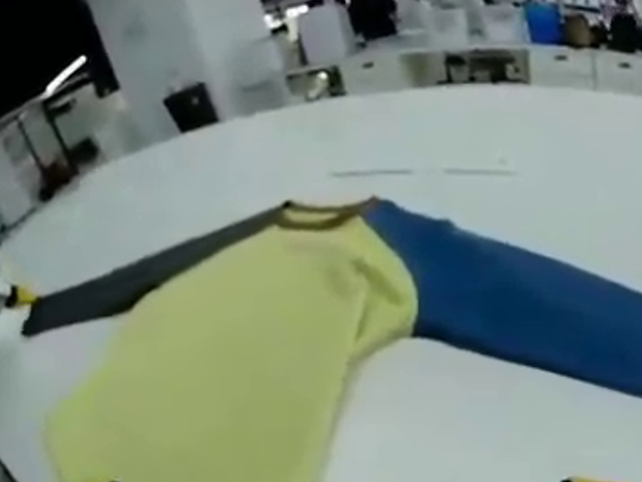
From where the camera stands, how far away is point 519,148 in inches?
21.05

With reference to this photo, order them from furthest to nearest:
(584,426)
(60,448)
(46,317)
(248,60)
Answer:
1. (248,60)
2. (46,317)
3. (60,448)
4. (584,426)

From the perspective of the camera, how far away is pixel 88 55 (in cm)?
290.4

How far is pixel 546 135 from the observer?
56.1 centimetres

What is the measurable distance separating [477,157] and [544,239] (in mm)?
229

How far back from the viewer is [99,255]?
64.0cm

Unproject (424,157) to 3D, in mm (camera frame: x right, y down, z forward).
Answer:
(156, -133, 573)

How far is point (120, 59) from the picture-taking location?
2.83 m

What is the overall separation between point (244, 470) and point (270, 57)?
2.78 metres

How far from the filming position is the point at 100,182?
1304 millimetres

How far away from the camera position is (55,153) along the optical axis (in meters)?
5.08

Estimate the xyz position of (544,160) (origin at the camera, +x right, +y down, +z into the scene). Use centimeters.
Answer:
(31.4, -12.9, 48.2)

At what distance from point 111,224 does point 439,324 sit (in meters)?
0.75

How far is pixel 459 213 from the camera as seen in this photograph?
412mm

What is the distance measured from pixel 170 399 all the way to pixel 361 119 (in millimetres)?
734

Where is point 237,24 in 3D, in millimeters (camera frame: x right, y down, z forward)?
(-707, -1871, 2864)

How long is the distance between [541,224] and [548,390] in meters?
0.21

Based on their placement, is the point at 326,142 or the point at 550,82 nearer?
the point at 326,142

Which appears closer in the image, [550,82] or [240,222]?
[240,222]

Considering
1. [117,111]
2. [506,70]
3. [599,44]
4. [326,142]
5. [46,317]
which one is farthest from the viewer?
[506,70]

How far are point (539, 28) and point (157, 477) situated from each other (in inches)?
102.52

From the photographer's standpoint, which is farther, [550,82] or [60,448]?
[550,82]

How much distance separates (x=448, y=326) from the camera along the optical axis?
27.2 centimetres
